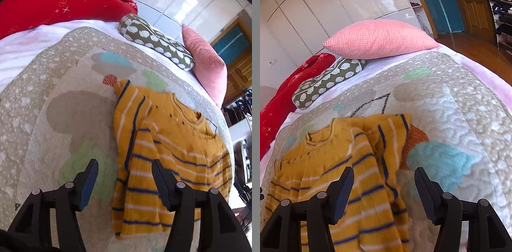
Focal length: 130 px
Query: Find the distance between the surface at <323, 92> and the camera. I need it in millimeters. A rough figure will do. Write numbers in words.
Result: five hundred seventy-seven millimetres
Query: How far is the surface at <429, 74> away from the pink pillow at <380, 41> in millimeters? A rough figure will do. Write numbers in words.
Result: two hundred twenty-two millimetres
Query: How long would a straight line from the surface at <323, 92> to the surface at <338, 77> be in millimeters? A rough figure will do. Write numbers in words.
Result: one hundred nine millimetres
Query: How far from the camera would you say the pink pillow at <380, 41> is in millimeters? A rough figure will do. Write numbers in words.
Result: three hundred eighty-eight millimetres
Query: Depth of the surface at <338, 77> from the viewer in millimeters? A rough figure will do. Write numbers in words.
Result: five hundred fifty-two millimetres
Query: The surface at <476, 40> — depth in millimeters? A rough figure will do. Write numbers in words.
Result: one thousand five hundred forty-three millimetres
